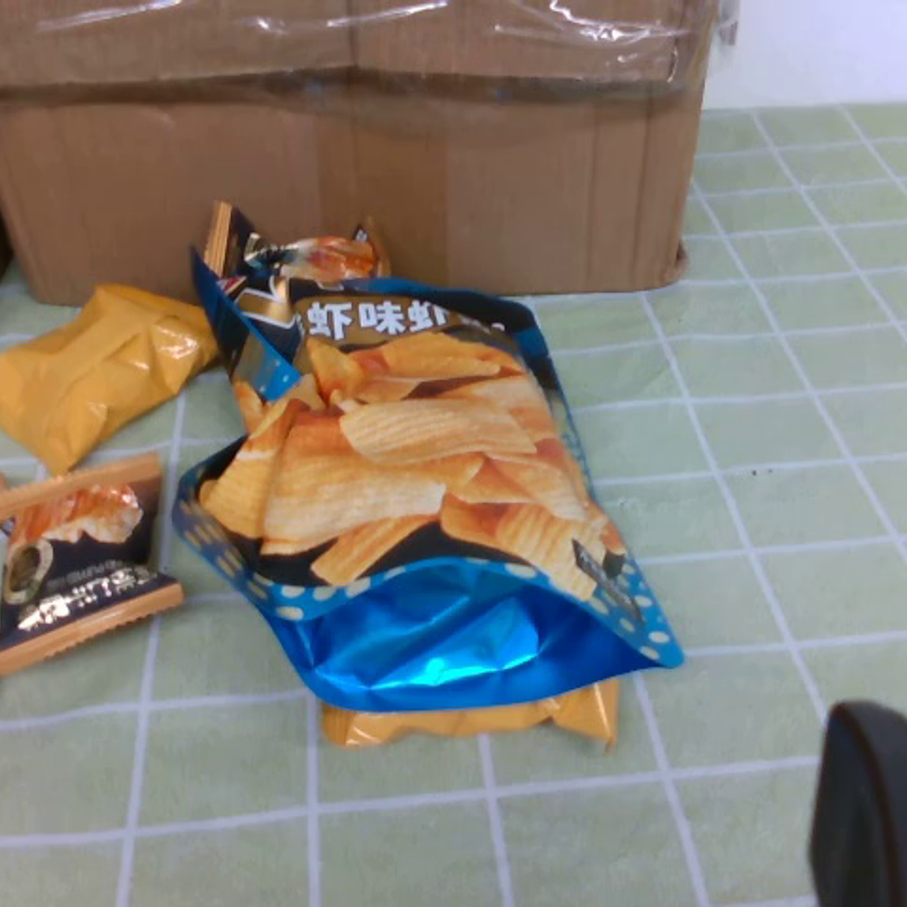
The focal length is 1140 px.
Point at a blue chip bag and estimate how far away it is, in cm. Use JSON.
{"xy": [403, 514], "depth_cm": 28.9}
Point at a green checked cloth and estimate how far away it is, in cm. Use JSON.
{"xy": [819, 420], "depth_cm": 43.2}
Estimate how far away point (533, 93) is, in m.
0.428
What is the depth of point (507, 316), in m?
0.451
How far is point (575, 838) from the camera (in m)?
0.306
